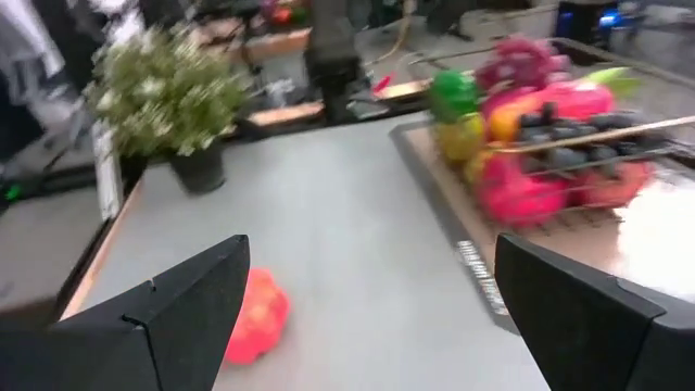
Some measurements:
- Panning which way, left or right, would be a mistake if you want the green pepper at pixel (454, 92) centred in the shot?
= left
- Seen from the wrist camera, should the robot steer its gripper left or right to retreat from the pink dragon fruit at pixel (525, 187)?
= left
- Would the green pepper at pixel (454, 92) be on the left or right hand side of a person looking over the camera's shoulder?
= right
- For the pink dragon fruit at pixel (525, 187) to come early in a sideways sweep across the picture, which side should the sweep start on, right or left?
= right
